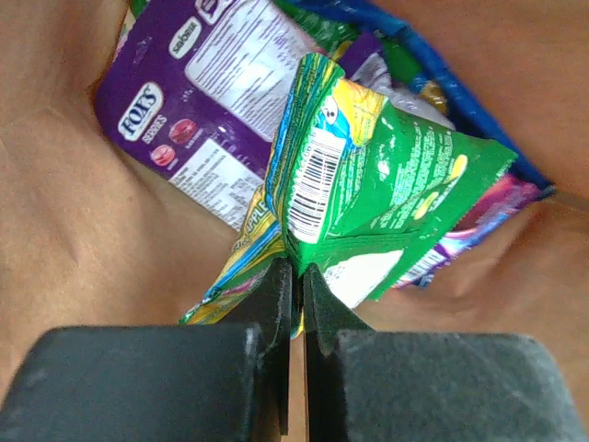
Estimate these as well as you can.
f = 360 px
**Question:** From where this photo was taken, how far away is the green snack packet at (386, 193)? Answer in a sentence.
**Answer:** The camera is 0.141 m from the green snack packet at (386, 193).

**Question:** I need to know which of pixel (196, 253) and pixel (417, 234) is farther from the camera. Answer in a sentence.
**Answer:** It's pixel (196, 253).

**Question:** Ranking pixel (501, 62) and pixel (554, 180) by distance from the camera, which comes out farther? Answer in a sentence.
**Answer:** Pixel (554, 180), it's more distant.

